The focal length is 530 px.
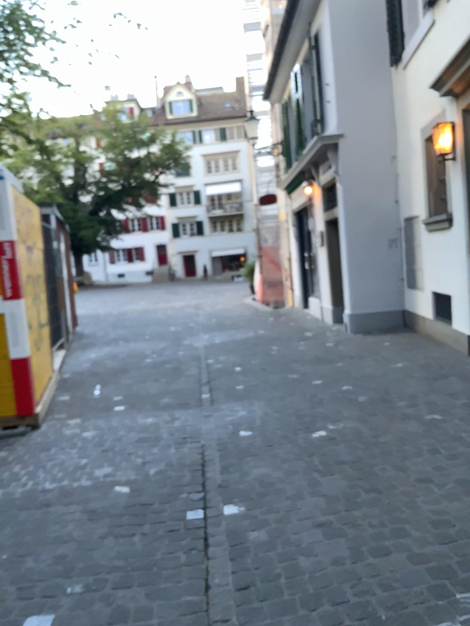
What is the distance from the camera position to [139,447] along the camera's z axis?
12.7 ft

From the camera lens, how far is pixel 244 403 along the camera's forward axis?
482 cm

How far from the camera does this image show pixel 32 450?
3971mm

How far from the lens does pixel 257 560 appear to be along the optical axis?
2.30 m

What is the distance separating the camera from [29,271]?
4820 millimetres

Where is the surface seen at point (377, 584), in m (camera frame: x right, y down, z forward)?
(0.54, 1.06, 2.01)

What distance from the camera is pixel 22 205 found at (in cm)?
473

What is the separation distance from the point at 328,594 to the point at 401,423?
189 cm

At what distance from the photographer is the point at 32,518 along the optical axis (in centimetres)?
287

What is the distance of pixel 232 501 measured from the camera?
2.86 m

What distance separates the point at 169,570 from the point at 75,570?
0.42 m

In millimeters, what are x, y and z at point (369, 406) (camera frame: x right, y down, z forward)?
(1061, 781, 4133)

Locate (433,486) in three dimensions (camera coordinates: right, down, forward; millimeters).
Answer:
(1020, 924, 2703)

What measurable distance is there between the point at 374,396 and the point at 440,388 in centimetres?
54

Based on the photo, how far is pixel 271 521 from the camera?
2600 mm

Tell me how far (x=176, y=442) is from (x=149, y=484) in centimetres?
73

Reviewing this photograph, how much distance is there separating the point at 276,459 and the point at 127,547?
1.17m
